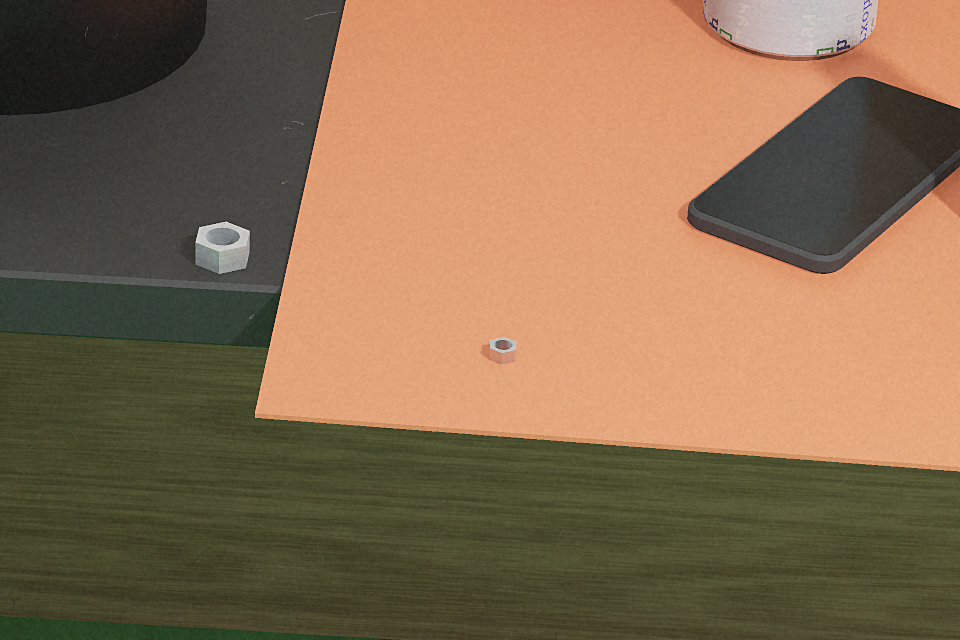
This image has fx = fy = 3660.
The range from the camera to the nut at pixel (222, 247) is 4.5 feet.
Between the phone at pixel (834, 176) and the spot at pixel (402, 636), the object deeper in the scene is the spot at pixel (402, 636).
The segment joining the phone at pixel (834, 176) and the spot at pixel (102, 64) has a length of 1.0 feet.
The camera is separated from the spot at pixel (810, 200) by 4.7 feet.
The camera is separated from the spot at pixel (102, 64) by 4.9 feet.
